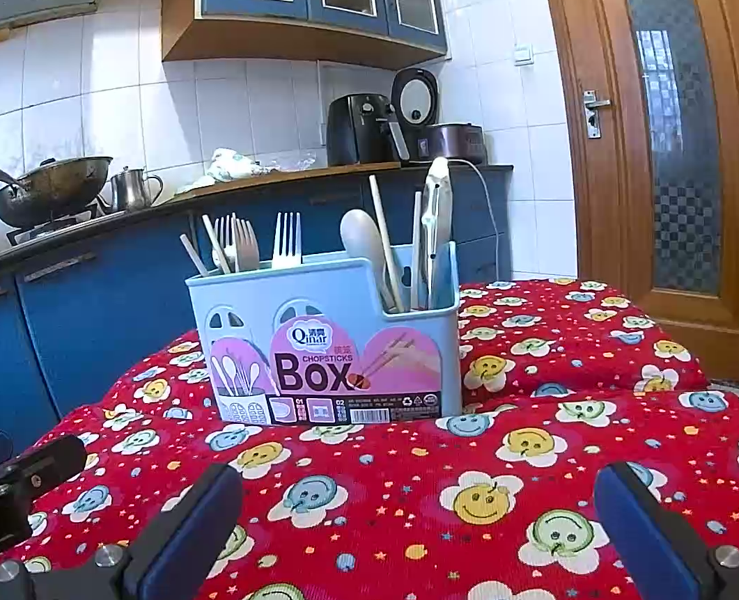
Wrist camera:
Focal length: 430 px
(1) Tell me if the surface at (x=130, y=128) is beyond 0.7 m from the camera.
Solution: yes
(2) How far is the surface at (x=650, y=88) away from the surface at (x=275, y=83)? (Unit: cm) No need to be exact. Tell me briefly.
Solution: From the surface at (x=650, y=88) to the surface at (x=275, y=83) it is 132 cm.
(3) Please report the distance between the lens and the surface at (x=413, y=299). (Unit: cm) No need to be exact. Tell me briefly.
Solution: In this image, the depth of the surface at (x=413, y=299) is roughly 30 cm.
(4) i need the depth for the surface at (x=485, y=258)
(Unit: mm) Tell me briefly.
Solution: The camera sees the surface at (x=485, y=258) at a depth of 1550 mm.
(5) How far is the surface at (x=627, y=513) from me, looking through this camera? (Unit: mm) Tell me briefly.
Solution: The surface at (x=627, y=513) is at a depth of 75 mm.
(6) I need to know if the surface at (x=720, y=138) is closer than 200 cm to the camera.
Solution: yes
